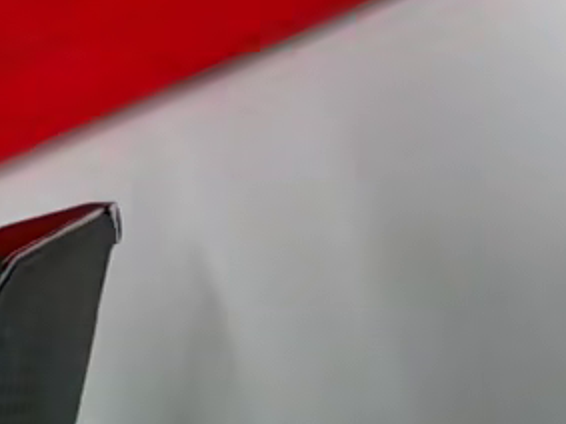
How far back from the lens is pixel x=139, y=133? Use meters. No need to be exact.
0.14 meters
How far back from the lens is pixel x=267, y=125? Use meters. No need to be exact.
0.13 meters
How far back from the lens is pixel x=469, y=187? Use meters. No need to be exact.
0.11 meters
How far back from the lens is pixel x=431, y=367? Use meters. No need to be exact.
0.11 meters
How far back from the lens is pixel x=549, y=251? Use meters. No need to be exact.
0.11 meters
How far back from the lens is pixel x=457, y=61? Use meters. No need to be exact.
0.12 meters
